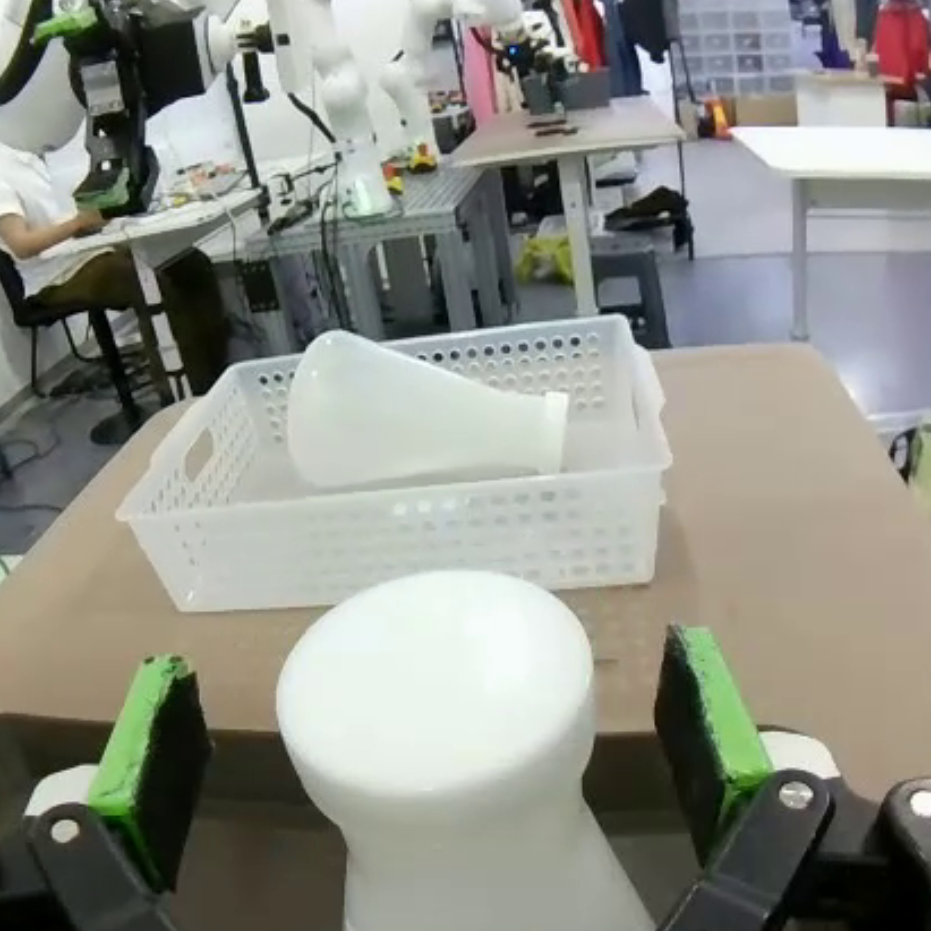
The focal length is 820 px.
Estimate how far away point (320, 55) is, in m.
1.840
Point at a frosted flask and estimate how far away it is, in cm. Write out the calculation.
Pixel: (377, 417)
Opposite edges: (288, 408), (567, 408)
Span in the image = 567 - 288 = 279 px
True span ≈ 16.7 cm
Distance = focal length * true span / span in the image = 820 * 16.7 / 279 = 49.1 cm
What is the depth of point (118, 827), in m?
0.096
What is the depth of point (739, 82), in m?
5.556
